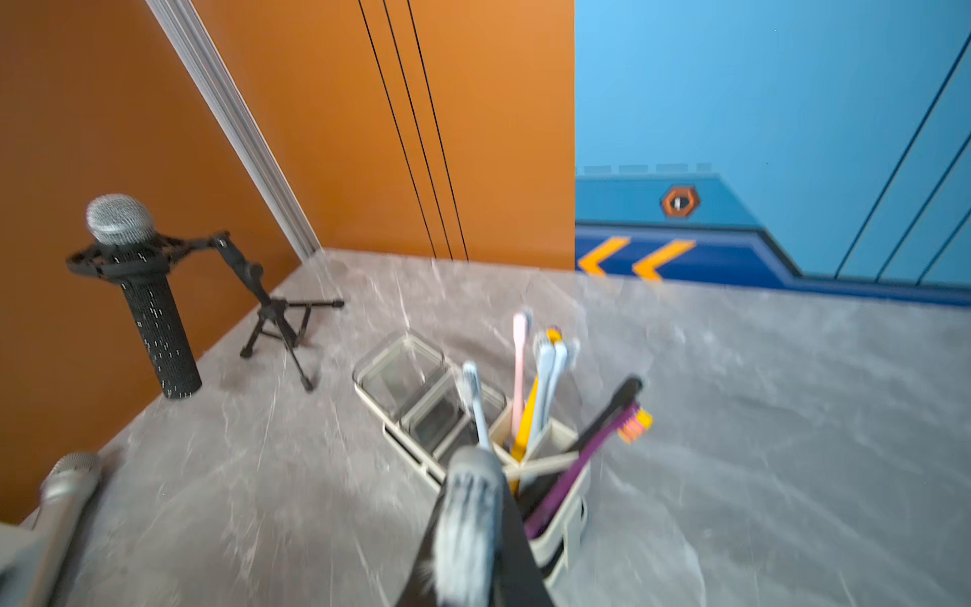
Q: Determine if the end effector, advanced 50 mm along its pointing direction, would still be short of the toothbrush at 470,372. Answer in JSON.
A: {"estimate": true}
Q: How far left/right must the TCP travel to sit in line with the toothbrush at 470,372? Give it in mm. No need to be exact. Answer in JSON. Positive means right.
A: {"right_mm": -4}
